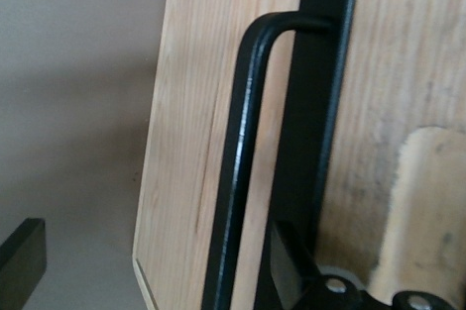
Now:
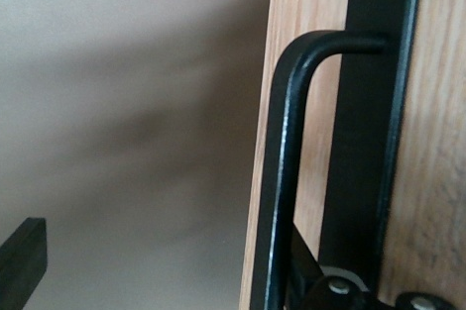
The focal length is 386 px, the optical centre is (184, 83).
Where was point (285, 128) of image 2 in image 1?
moved
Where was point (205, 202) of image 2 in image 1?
[13, 202]
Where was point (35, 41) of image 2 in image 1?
out of view
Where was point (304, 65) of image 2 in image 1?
moved
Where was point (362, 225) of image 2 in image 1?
moved
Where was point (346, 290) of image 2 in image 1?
on the gripper
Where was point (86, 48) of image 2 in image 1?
out of view
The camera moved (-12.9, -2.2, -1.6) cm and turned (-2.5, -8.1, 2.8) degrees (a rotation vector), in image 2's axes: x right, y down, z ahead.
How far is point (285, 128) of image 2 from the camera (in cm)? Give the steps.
In image 1: it moved, so can't triangulate
Depth ≈ 11.3 cm
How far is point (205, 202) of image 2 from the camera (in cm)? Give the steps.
In image 1: (13, 202)
Lens distortion: small
Corrected for the turn = (13, 202) rotated by (2.5, 8.1, -2.8) degrees = (82, 185)
Shift in x = 82 − 205 = -123 px
Pixels from centre = 82 − 184 = -102 px
Depth = (focal length × move right − pixels from centre × move ahead) ÷ shift = (386 × (-12.9) − (-102) × (-1.6)) ÷ (-123) = (-4979.4 − 163.2) ÷ (-123) = -5142.6 ÷ (-123) = 41.8 cm
